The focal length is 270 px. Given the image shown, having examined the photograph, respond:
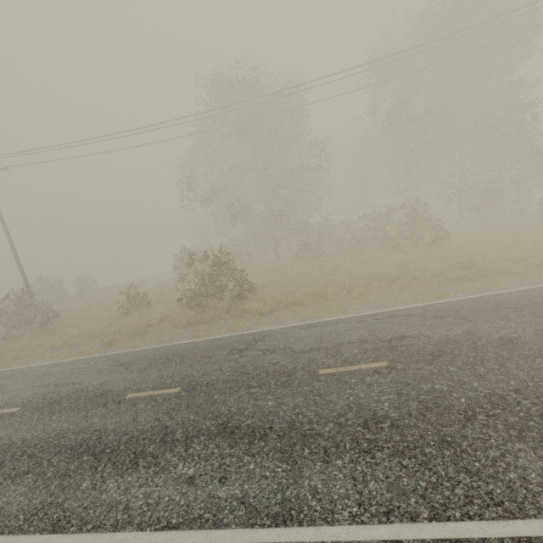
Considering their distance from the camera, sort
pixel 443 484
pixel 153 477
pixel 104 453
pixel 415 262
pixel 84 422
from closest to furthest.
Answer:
pixel 443 484, pixel 153 477, pixel 104 453, pixel 84 422, pixel 415 262

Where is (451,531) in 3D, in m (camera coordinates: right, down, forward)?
(2.34, 3.38, 3.53)

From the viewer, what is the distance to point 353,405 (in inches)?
230

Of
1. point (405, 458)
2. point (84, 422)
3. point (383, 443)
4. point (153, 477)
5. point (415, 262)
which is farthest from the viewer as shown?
point (415, 262)

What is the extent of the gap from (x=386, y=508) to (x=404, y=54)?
99.7 feet

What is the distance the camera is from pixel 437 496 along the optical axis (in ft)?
12.9

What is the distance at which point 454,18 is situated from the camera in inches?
707

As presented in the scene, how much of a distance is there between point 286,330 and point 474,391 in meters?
6.13

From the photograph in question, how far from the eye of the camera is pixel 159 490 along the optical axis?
4988 millimetres

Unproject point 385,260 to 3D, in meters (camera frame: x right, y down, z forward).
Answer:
(7.40, -0.74, 17.61)

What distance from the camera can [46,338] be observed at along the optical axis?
57.2 feet

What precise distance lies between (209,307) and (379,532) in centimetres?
1416

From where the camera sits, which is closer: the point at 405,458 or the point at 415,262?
the point at 405,458

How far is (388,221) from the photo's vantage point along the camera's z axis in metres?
20.3

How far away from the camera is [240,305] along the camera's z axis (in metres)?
14.2

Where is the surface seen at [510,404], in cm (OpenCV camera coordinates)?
(444, 247, 505)

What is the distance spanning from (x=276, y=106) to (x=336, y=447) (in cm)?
2330

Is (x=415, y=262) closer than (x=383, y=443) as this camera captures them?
No

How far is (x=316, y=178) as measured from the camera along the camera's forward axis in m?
20.3

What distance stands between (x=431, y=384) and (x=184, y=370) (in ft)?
23.5

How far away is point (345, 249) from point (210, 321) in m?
13.5

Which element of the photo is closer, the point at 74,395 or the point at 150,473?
the point at 150,473
